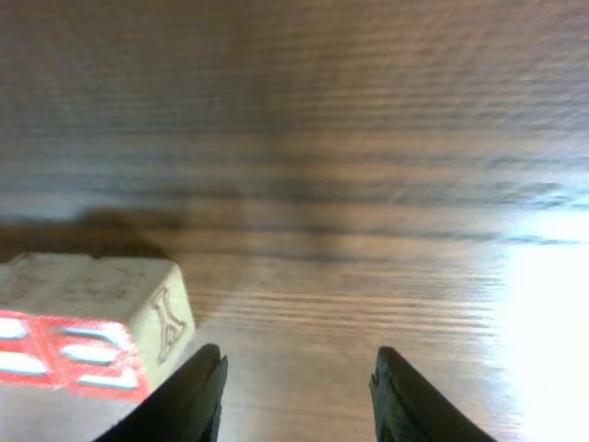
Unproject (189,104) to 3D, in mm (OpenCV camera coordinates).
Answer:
(-28, -31, 105)

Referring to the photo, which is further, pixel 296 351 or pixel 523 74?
pixel 296 351

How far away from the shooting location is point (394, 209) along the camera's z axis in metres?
0.105

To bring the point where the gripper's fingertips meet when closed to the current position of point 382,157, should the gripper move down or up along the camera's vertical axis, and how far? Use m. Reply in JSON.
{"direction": "up", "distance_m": 0.051}

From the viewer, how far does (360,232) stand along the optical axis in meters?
0.110

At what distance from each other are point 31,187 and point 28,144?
1.5cm

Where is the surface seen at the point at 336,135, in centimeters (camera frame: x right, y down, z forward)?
(1.1, -2.2, 10.1)

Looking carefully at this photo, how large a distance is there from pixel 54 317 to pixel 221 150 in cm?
6.3

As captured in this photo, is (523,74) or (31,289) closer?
(523,74)

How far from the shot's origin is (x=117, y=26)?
0.328ft

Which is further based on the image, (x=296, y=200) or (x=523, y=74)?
(x=296, y=200)

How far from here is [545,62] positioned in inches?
3.31

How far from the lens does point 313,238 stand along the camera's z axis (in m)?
0.114

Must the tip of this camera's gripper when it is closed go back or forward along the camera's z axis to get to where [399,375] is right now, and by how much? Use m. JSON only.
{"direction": "back", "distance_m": 0.019}

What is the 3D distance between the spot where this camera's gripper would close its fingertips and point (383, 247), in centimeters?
4.0

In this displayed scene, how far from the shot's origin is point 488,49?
8.5 centimetres

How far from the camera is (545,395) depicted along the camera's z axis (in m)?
0.121

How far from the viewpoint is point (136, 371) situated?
109 mm

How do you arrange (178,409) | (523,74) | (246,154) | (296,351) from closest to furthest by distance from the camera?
1. (178,409)
2. (523,74)
3. (246,154)
4. (296,351)

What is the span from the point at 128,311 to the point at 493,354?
106mm

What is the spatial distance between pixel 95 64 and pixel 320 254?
0.264 ft

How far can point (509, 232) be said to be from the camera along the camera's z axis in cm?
10.1

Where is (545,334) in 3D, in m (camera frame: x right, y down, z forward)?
(0.071, 0.032, 0.112)

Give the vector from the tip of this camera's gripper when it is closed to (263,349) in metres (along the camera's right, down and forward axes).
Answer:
(-0.011, 0.010, 0.043)

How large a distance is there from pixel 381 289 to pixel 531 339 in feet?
0.148

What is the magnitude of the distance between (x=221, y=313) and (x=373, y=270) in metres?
0.054

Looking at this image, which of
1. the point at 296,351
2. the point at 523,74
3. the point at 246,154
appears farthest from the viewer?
the point at 296,351
